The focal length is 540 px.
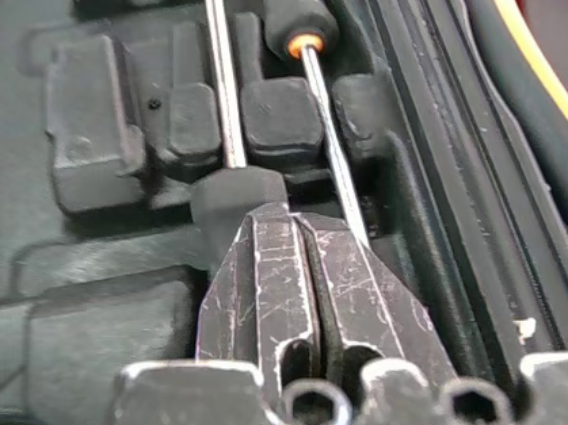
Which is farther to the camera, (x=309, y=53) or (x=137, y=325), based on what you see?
(x=309, y=53)

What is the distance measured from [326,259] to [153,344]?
46 mm

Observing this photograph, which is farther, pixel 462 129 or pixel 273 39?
pixel 273 39

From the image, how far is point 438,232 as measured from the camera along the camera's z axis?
113 millimetres

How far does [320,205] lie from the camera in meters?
0.132

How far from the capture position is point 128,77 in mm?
138

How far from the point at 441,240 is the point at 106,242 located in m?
0.078

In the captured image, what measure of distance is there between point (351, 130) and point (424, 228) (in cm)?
2.8

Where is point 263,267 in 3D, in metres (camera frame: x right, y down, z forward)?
(-0.003, 0.007, 0.073)

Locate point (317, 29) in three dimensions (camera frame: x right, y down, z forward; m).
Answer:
(0.009, -0.048, 0.140)

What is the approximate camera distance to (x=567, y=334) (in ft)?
0.332

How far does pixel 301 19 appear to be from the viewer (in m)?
0.139

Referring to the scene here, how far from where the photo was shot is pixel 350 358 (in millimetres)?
63

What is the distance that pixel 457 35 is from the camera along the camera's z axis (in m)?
0.130

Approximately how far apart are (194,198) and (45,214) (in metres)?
0.048

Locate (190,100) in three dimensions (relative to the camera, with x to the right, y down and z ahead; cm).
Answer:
(-2.2, -2.7, 12.8)

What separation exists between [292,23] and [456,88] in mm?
45

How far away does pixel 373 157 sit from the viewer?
0.125m

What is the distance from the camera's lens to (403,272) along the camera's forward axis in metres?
0.118

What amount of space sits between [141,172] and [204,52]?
3.8cm
